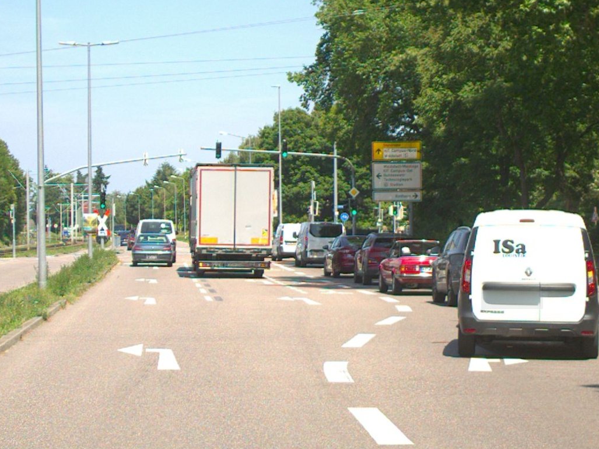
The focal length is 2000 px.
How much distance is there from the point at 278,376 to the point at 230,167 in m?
44.1

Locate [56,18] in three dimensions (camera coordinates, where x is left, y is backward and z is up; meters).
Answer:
(5.61, -46.07, 4.73)

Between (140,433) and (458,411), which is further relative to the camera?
(458,411)

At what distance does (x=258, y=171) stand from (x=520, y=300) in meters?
41.7

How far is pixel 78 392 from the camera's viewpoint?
18970 mm

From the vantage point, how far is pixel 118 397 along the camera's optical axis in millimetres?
18391

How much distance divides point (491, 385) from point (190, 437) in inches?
246

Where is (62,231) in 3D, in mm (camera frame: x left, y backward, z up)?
(5491, -46157, -148)

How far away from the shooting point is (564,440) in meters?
15.2

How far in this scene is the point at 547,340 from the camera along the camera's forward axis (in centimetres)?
2445

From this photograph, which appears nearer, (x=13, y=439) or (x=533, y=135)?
(x=13, y=439)

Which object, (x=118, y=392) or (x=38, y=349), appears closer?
(x=118, y=392)

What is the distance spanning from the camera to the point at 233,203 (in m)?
65.5

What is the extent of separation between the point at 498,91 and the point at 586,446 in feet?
183

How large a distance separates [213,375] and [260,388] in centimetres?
166

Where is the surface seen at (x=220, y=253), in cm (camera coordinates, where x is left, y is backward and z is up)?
(258, -6558, -94)

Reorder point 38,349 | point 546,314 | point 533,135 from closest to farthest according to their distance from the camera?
1. point 546,314
2. point 38,349
3. point 533,135

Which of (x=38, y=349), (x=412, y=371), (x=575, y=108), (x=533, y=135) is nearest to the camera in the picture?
(x=412, y=371)

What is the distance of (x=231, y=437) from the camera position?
49.2 ft

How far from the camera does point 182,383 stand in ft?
65.5

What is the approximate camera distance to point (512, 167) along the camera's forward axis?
7617cm

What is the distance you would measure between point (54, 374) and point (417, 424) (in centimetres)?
610

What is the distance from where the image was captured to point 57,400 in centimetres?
1810
